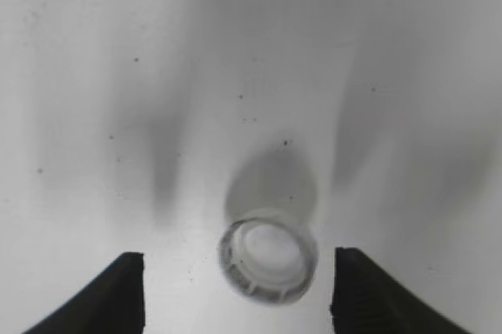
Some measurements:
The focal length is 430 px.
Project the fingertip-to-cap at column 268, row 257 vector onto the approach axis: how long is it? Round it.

0.02 meters.

